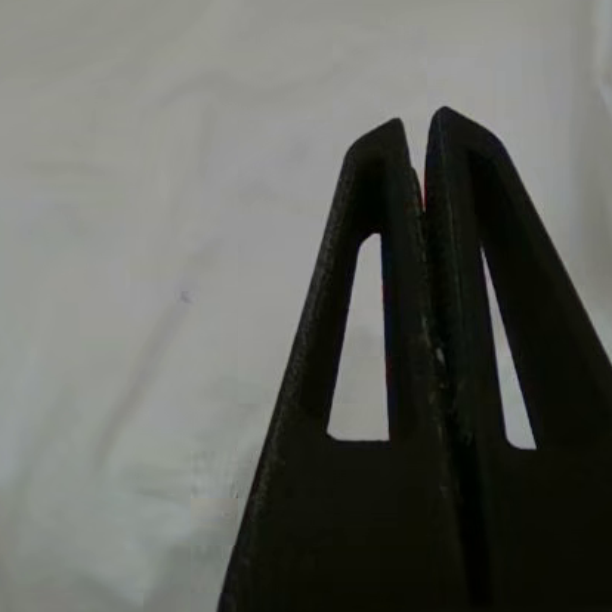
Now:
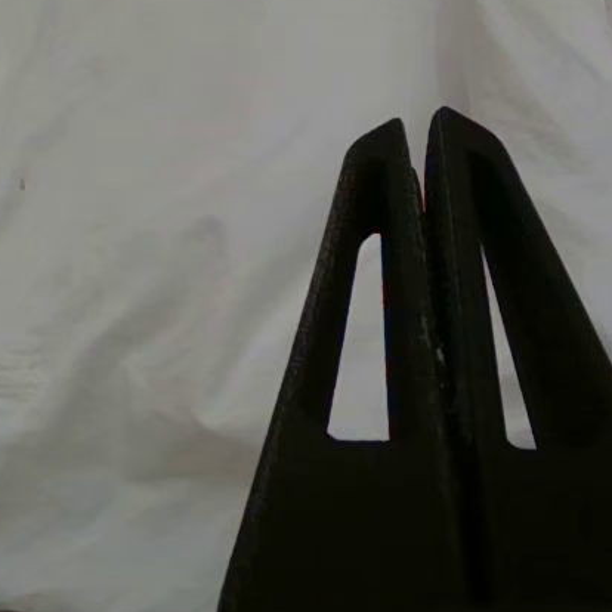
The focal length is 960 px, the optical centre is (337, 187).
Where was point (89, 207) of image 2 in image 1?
[247, 319]
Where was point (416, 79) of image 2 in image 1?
[553, 189]
